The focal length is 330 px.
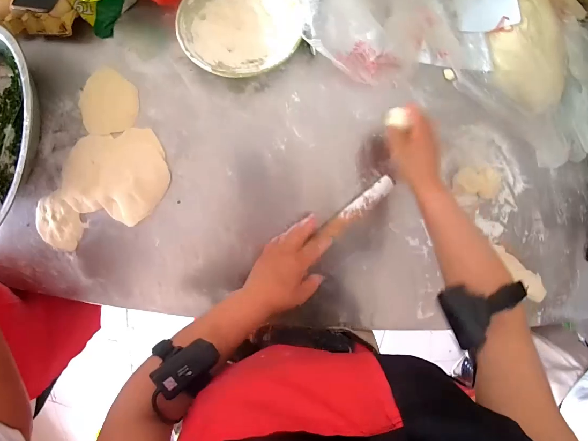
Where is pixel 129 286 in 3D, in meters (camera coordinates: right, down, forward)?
(-0.274, 0.110, 0.495)

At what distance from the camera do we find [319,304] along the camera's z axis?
54.6 cm

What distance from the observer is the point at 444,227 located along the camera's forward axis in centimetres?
38.5

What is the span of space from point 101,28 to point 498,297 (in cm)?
66.6

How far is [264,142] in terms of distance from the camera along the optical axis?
485 mm

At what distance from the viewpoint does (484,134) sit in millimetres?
535

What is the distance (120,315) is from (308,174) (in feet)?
4.277

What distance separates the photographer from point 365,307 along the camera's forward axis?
560 mm

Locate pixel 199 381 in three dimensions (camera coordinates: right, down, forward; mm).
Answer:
(-89, 155, 281)

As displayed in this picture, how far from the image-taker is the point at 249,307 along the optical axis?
0.375 meters

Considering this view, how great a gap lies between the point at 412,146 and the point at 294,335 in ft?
1.047

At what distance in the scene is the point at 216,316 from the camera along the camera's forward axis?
0.362 m

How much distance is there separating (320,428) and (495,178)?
0.568 m

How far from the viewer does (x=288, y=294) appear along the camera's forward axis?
403 millimetres

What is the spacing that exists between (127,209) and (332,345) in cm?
37.3

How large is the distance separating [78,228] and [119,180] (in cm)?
11.7

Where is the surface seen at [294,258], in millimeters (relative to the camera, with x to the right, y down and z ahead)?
(1, 51, 436)

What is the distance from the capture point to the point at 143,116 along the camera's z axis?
1.468 ft
